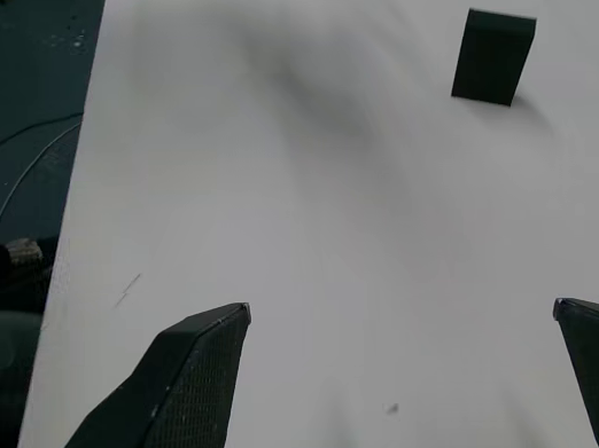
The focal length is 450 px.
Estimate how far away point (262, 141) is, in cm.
29.1
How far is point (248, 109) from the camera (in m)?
0.306
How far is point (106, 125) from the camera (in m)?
0.298
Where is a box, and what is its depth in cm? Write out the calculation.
Position in the image: (491, 56)
Endpoints: (460, 50), (523, 64)
Size in pixels = √((523 − 460)² + (64 − 50)²) = 65 px
True size ≈ 4.1 cm
Depth = focal length × true size ÷ size in pixels = 450 × 4.1 ÷ 65 = 28.4 cm
